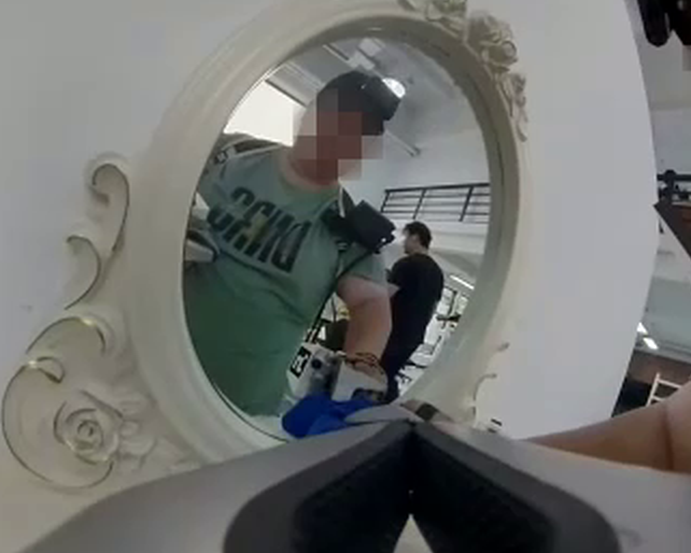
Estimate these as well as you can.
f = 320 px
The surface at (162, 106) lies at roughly 27.1 centimetres from the camera.
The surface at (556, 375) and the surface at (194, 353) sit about 82.0 centimetres from each other.
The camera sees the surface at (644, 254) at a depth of 116.6 centimetres.
